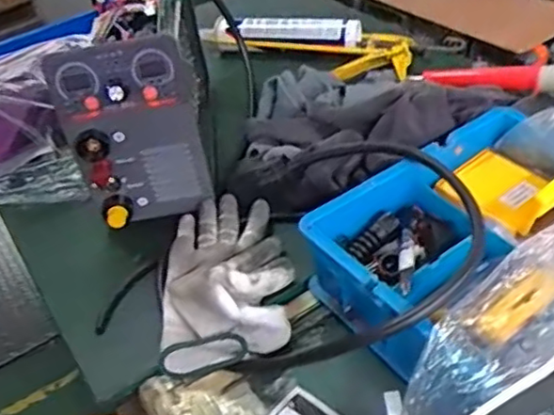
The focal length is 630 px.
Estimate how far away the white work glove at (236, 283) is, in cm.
57.7
